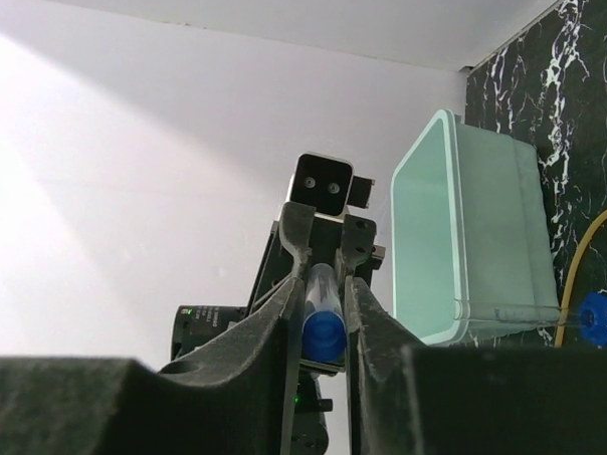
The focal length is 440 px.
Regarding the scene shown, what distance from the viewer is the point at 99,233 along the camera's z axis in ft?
2.456

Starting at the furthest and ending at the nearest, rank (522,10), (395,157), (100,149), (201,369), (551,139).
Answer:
(395,157), (100,149), (522,10), (551,139), (201,369)

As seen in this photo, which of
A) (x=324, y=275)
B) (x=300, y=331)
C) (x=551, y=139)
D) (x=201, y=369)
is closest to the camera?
(x=201, y=369)

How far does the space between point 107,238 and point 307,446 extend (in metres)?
0.549

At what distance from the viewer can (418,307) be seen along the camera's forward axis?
64.0 centimetres

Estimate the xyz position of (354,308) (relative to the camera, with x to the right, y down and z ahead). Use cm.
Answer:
(1.3, 2.1, 11.0)

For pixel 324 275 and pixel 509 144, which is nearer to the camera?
pixel 324 275

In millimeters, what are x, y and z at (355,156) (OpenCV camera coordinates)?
(98, -133, 810)

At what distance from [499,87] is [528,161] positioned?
0.189 metres

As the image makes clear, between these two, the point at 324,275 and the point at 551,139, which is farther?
the point at 551,139

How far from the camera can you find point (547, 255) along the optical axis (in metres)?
0.498

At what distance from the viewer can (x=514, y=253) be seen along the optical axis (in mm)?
483

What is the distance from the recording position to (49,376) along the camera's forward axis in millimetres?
35

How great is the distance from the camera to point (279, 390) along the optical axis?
3.94 inches

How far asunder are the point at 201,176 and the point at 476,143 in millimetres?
462

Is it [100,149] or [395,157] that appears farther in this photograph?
[395,157]

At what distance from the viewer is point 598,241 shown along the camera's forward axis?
437 millimetres

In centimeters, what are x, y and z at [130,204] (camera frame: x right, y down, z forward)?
(-28.7, -3.8, 75.7)

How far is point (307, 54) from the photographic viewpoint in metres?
0.805

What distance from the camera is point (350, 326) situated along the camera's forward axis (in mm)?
108

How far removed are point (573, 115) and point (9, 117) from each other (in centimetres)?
82.6

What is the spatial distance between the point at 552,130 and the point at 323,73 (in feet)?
1.395

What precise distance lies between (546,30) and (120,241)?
2.368 feet
